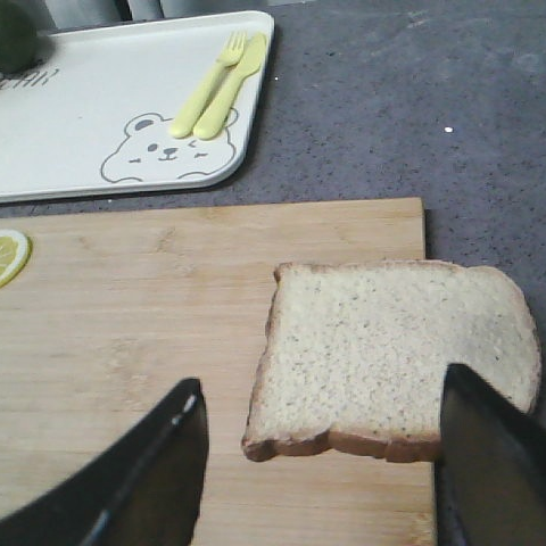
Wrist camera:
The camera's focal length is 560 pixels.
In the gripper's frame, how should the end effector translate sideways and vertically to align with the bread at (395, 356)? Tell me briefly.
Go 35 mm right and 72 mm down.
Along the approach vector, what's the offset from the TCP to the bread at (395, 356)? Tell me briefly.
147 mm.
